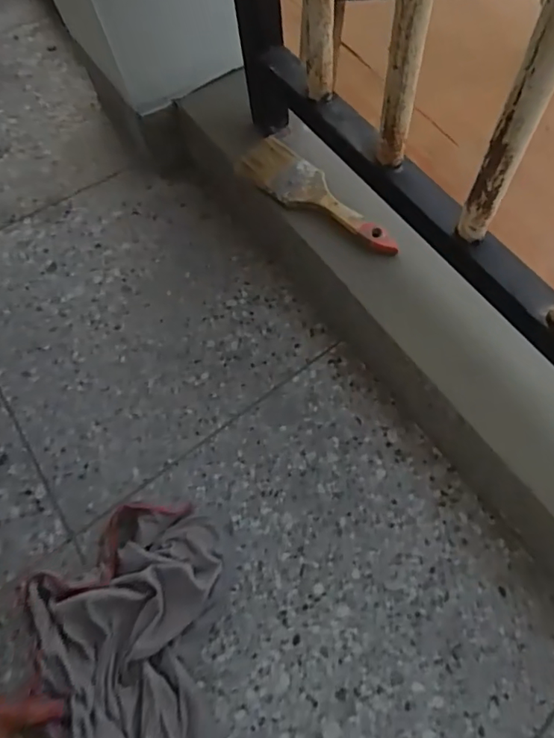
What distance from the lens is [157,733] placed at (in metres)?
0.532

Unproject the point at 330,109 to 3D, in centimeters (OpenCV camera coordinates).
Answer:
(5.2, -26.3, 48.4)

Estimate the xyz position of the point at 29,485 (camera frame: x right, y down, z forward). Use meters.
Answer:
(-0.244, 0.105, 0.630)

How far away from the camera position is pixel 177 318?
68.2 centimetres

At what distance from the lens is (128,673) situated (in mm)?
560

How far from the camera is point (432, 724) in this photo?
0.528m

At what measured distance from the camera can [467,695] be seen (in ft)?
1.744

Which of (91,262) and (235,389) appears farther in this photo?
(91,262)

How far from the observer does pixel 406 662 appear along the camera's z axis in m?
0.544

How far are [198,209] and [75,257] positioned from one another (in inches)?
6.60

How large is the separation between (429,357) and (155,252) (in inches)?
15.61

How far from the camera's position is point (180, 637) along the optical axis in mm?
560

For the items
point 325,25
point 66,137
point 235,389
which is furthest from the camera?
point 66,137

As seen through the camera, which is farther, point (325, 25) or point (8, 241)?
point (8, 241)

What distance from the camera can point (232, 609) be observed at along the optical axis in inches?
22.58

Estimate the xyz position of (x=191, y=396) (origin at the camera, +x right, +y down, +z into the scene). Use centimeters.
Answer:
(-9.1, 2.1, 64.7)

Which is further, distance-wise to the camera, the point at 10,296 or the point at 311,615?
the point at 10,296

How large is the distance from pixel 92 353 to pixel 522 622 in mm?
543

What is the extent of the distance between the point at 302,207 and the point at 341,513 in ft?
1.084

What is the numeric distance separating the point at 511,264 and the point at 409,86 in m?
0.172

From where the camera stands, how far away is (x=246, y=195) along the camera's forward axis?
73.1 centimetres

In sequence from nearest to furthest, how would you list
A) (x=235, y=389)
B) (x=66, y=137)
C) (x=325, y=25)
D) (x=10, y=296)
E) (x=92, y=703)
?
1. (x=325, y=25)
2. (x=92, y=703)
3. (x=235, y=389)
4. (x=10, y=296)
5. (x=66, y=137)

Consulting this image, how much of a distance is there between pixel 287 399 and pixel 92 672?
0.287 meters
